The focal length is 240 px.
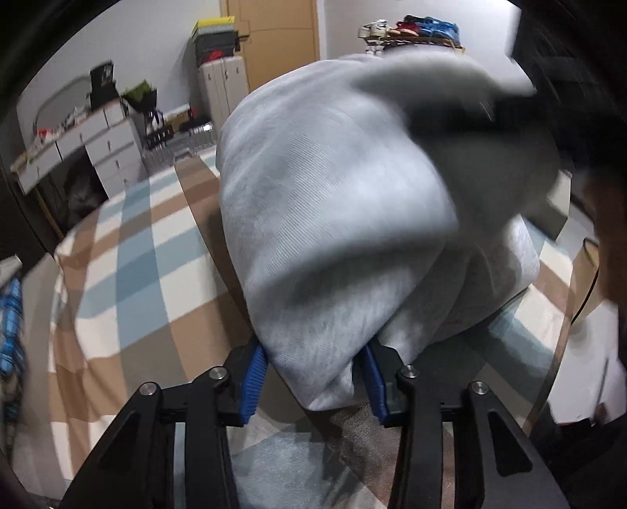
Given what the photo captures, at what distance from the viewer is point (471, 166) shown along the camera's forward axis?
0.070 metres

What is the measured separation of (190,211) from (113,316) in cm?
17.1

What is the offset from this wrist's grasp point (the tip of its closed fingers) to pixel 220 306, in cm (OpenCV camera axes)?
(-7.6, -0.3, 5.5)

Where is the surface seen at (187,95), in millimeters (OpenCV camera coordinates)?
(-932, -1271, 1270)

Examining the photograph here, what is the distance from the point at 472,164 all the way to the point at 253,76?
207.5 centimetres

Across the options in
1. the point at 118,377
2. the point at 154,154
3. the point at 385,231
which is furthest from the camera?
the point at 154,154

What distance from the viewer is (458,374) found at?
0.132 metres

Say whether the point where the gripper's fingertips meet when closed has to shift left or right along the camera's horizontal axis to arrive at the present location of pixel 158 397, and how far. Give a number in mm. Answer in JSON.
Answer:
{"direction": "left", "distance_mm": 51}

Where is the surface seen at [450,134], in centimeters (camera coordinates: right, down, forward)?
(5.2, -5.1, 7.1)

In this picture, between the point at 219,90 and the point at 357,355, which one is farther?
the point at 219,90

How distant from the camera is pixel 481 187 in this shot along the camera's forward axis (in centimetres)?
7.2

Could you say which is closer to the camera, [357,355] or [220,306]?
[357,355]

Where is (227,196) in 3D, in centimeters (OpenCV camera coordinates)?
(-4.4, -3.7, 11.6)

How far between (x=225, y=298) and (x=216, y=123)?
1.478 meters

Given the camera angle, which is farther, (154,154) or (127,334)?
(154,154)

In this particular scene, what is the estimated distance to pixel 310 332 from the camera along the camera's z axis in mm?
89

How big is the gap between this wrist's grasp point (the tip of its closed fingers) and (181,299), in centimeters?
13.2

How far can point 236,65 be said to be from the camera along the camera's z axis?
1021 millimetres

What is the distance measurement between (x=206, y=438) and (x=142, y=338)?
0.166 meters

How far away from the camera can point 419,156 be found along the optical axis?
3.12 inches

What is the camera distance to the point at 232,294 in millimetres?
193

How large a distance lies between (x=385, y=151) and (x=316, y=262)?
0.050 m

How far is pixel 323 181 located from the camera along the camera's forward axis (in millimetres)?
84

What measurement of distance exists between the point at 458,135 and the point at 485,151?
1.2cm

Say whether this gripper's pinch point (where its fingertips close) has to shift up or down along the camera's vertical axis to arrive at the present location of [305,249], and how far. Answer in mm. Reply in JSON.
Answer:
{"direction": "up", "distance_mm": 41}

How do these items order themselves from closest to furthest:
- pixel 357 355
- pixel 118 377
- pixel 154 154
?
pixel 357 355
pixel 118 377
pixel 154 154

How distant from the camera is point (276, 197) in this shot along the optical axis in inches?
3.63
